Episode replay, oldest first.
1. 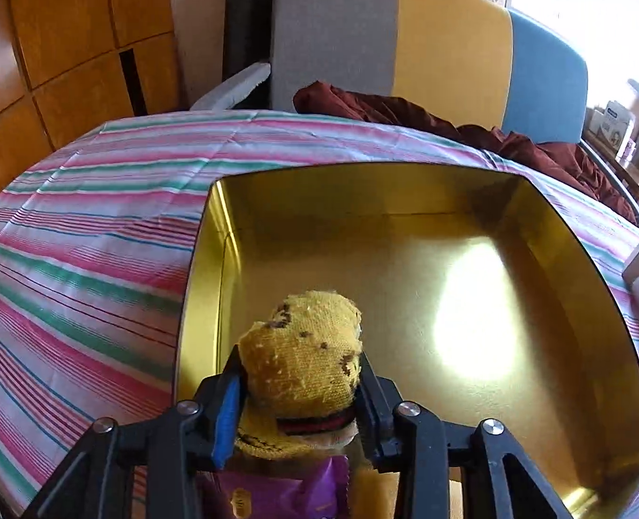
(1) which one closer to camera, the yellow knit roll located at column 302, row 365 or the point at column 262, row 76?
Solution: the yellow knit roll located at column 302, row 365
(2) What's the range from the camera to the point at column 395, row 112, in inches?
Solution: about 17.8 in
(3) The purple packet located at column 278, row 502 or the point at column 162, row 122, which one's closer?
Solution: the purple packet located at column 278, row 502
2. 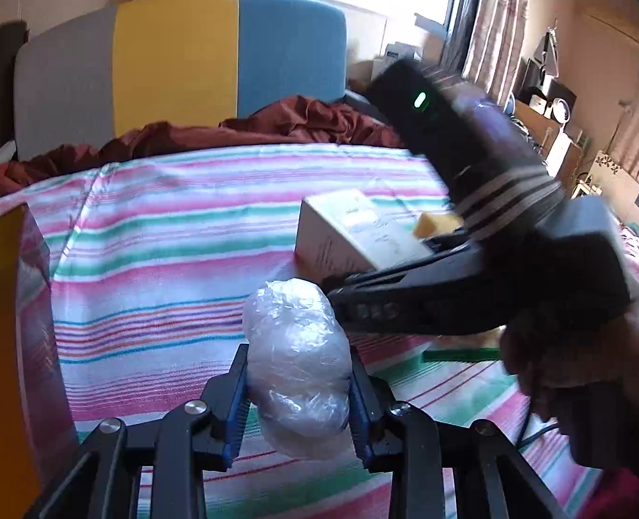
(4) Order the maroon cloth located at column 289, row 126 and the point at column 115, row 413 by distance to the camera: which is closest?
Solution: the point at column 115, row 413
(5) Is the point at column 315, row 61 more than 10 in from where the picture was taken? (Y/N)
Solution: Y
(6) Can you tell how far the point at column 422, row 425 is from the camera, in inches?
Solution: about 2.6 in
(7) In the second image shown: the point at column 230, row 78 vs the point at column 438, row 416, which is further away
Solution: the point at column 230, row 78
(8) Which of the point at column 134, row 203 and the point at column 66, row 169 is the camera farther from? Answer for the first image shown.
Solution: the point at column 66, row 169
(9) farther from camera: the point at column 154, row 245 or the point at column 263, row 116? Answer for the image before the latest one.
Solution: the point at column 263, row 116
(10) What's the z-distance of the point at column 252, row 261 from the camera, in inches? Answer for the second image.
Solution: about 8.4 in
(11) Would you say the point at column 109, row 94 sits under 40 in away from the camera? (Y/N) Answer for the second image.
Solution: Y
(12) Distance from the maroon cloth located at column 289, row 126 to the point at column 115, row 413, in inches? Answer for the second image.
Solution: about 20.2 in
